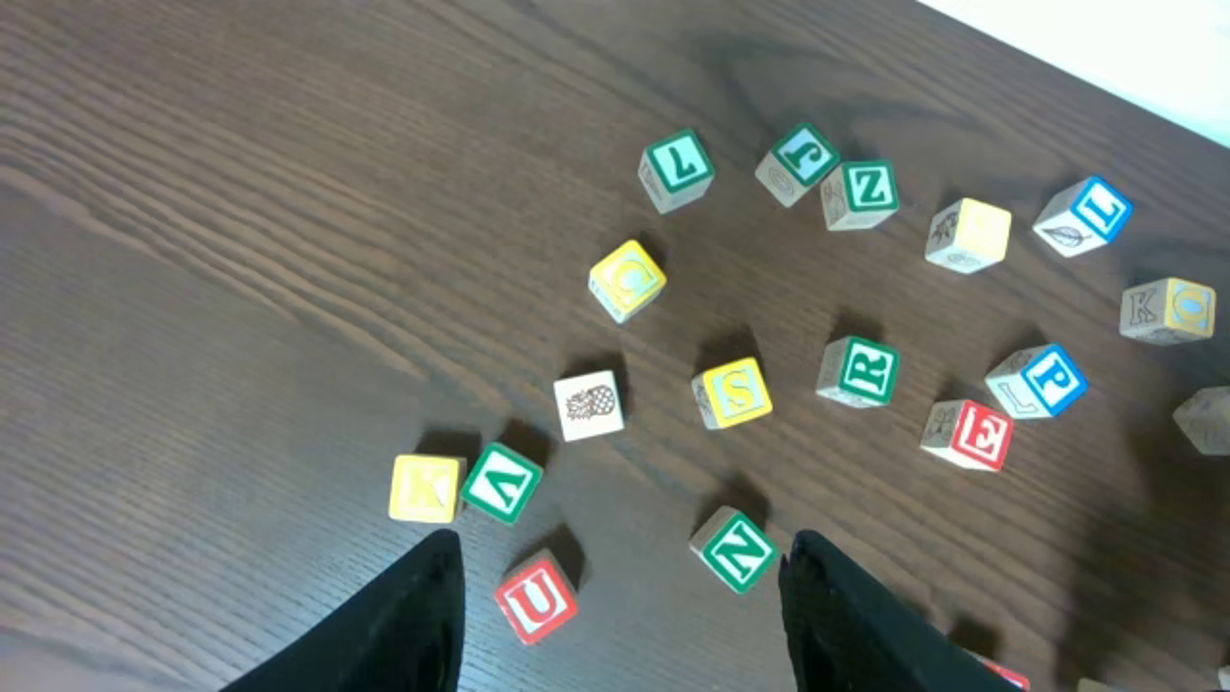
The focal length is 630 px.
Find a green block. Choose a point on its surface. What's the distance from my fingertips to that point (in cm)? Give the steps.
Where the fingertips would meet: pixel (613, 567), depth ≈ 9.5 cm
Green block: pixel (506, 477), depth ≈ 30.3 cm
Forward = object depth − fingertip depth = 30.3 − 9.5 = 20.8 cm
Right of the fingertips ≈ -5.4 cm
Down from the fingertips ≈ 3.0 cm
Distance = √(forward² + right² + down²) = √(20.8² + (-5.4)² + 3.0²) = 21.7 cm
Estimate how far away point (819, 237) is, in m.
0.370
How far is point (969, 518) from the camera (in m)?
0.352
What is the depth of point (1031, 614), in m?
0.346
